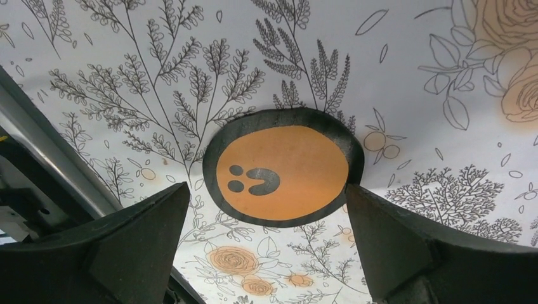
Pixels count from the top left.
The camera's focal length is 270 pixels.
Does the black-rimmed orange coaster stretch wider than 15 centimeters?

no

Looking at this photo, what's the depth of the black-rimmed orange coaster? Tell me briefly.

The black-rimmed orange coaster sits about 14.3 centimeters away.

